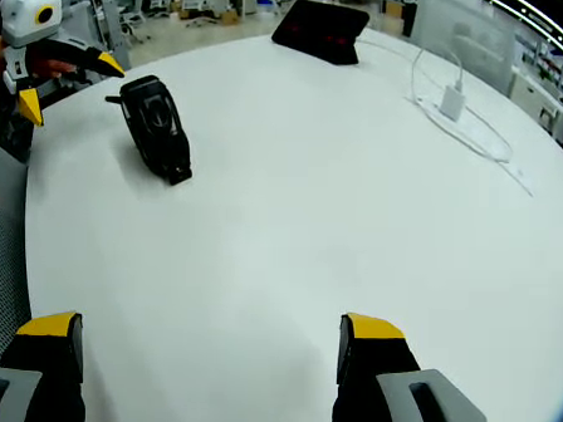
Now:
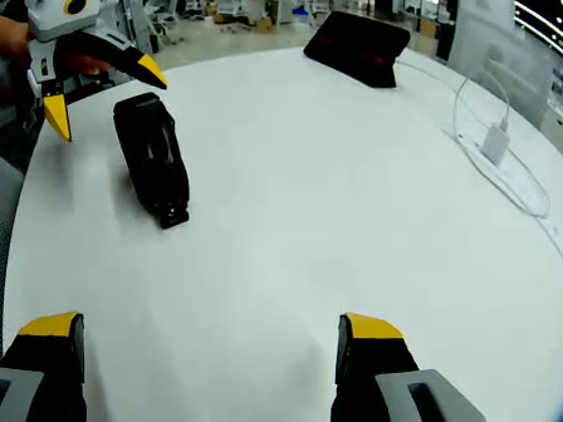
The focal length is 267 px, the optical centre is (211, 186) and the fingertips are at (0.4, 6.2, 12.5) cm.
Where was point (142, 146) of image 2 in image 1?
[149, 116]
